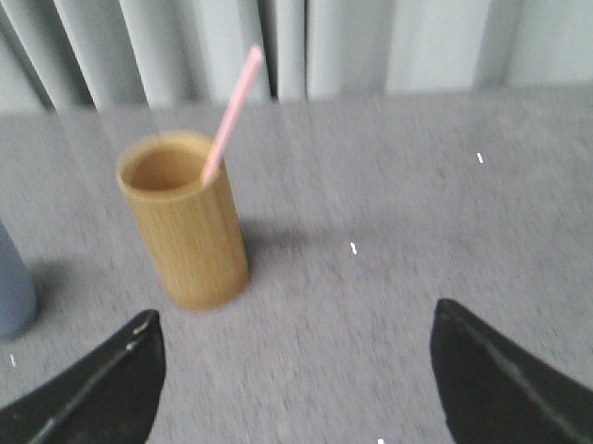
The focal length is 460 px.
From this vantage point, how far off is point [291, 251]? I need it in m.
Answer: 0.449 m.
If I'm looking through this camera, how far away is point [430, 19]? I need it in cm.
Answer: 60.7 cm.
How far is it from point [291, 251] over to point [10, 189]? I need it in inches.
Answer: 15.1 in.
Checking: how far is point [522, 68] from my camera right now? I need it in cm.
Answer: 64.8 cm.
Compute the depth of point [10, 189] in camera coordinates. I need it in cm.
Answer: 58.4 cm.
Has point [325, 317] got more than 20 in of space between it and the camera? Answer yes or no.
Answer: No.
